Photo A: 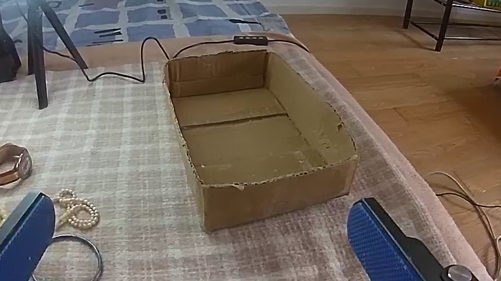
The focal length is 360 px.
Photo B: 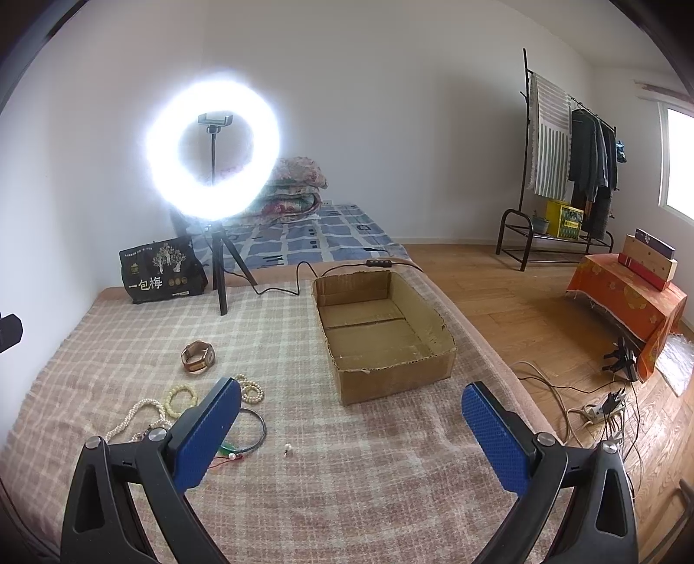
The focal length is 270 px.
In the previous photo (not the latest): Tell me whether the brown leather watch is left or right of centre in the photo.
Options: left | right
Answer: left
